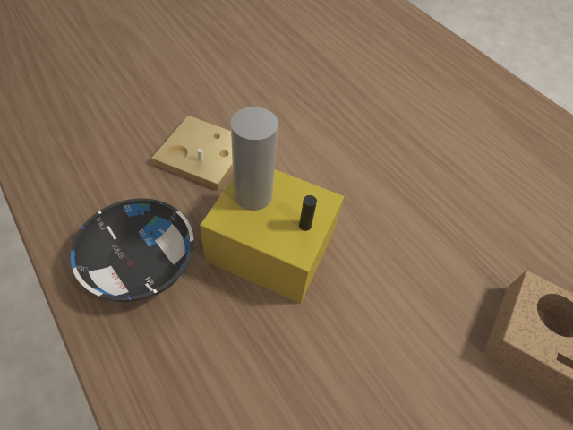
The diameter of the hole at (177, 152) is 2 cm.
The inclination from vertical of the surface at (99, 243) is 51 deg.
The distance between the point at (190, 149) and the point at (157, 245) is 10 cm.
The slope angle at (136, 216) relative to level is 45 deg.
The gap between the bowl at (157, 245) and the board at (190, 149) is 5 cm.
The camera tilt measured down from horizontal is 54 deg.
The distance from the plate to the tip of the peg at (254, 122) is 7 cm.
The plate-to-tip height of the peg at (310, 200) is 3 cm.
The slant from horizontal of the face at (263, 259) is 90 deg.
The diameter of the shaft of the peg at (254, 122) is 3 cm.
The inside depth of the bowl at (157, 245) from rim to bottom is 2 cm.
